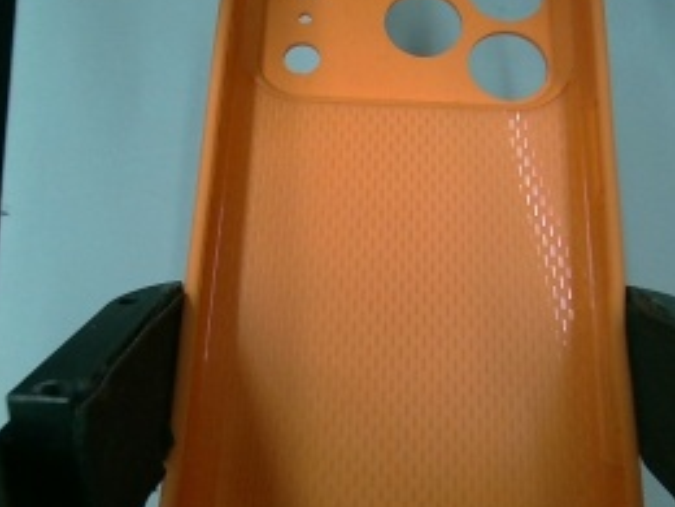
Please tell me the depth of the surface at 167,128 as seen from the camera. Tell me briefly. -> The camera is 18.6 cm from the surface at 167,128.
How far off is the surface at 377,55 from whoever took this picture? Tell me briefly. -> 10.1 cm.
Compare the depth of the surface at 424,105 and the surface at 668,308. Which is farther? Tell me briefly. -> The surface at 424,105 is further away.
For this image, is the surface at 380,16 less than 5 cm away from the camera? (Y/N) -> N
